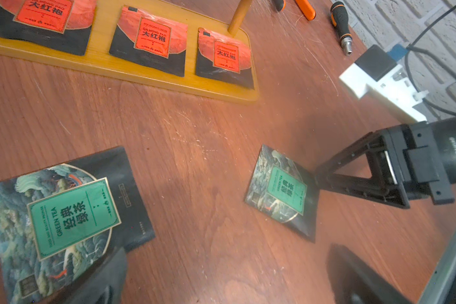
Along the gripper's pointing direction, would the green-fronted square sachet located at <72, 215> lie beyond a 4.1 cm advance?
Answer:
yes
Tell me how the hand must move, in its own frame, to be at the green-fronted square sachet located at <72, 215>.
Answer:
Move the gripper 11.5 cm to the left, 3.6 cm down and 5.5 cm forward.
